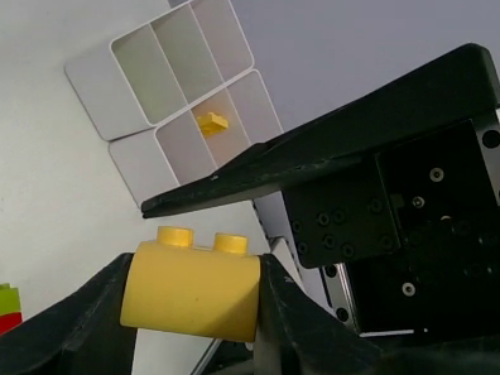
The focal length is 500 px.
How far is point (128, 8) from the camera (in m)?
0.608
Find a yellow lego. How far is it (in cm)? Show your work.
Pixel: (188, 288)
Endpoints: (186, 333), (198, 247)
Size in pixels = √((198 - 186)² + (333 - 247)²) = 87 px
Real size ≈ 2.2 cm
Distance from the camera = focal length × real size / size in pixels = 500 × 2.2 / 87 = 12.6 cm
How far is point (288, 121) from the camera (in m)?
0.745
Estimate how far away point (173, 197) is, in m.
0.164
